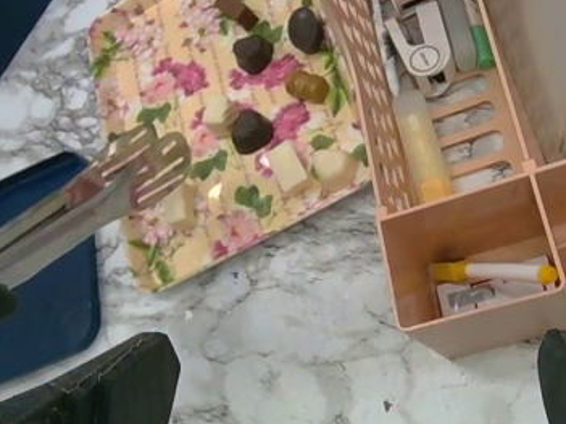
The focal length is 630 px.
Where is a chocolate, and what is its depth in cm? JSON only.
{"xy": [253, 50], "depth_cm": 49.5}
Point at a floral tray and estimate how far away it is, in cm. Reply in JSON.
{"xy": [160, 45], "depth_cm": 55.9}
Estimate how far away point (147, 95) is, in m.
0.55
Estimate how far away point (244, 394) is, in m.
0.43
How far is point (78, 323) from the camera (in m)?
0.50
